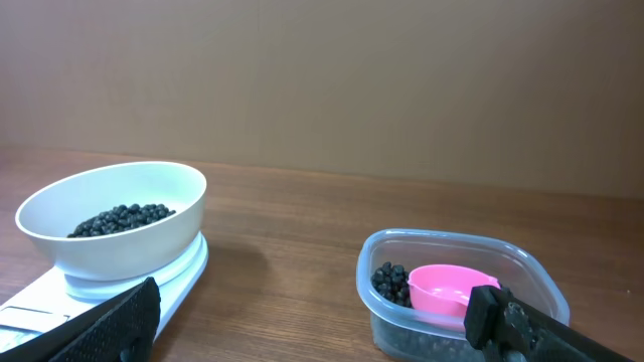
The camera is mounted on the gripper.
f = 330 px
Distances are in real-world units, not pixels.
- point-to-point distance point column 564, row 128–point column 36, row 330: 73.3 cm
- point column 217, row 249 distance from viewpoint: 41.4 cm
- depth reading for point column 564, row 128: 53.9 cm
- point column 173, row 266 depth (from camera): 32.6 cm
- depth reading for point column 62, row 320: 28.3 cm
